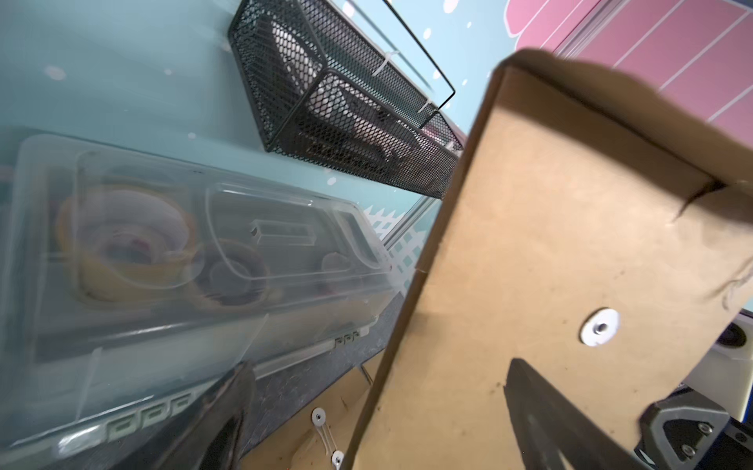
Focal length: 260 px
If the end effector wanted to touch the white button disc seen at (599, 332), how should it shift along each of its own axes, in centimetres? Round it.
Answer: 13 centimetres right; 3 centimetres down; 5 centimetres forward
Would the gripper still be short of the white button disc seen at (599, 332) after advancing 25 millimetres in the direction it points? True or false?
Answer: True
